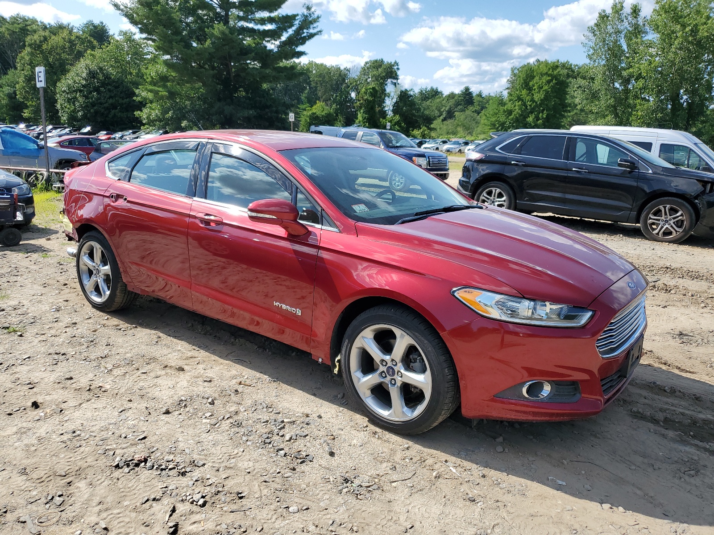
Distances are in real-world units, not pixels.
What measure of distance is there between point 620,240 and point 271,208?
761 centimetres

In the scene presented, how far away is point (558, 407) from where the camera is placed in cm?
279

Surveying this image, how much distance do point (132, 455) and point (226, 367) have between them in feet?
3.92

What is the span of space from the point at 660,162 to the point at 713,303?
4.27m

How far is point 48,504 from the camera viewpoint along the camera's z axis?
8.22ft

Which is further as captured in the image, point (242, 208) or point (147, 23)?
point (147, 23)

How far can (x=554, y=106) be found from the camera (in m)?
62.3

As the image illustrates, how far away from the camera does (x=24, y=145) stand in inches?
605

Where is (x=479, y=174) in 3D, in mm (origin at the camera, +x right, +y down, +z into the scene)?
(2395, -1821, 10430)

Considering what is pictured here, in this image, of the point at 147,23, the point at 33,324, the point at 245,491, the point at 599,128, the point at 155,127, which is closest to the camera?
the point at 245,491

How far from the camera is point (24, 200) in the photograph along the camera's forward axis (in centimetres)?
824

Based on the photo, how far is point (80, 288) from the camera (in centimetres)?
522

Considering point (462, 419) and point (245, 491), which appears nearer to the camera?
point (245, 491)

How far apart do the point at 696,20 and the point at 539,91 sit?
32858mm

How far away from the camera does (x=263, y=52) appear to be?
1184 inches

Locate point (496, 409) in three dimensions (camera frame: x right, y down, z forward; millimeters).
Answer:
(740, 757, 2852)

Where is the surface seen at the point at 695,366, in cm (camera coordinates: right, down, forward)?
(265, 77, 420)

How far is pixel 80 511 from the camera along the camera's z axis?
2467 mm

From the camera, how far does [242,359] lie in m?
4.18

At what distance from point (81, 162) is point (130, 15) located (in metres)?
16.3

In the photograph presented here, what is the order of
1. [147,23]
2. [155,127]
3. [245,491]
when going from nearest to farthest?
[245,491] < [147,23] < [155,127]

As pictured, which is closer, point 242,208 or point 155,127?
point 242,208

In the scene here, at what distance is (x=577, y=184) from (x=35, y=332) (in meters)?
8.50
